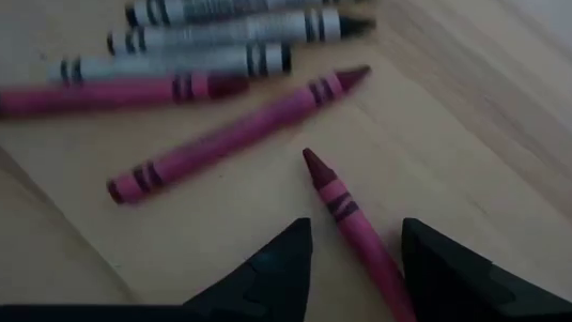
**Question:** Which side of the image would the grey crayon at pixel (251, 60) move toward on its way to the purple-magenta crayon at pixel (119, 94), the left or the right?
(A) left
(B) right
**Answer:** (A)

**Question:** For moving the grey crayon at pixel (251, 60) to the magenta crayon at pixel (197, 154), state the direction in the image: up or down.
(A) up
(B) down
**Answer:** (B)

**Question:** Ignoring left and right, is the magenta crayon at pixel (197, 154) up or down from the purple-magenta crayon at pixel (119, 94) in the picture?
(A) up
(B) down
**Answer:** (B)

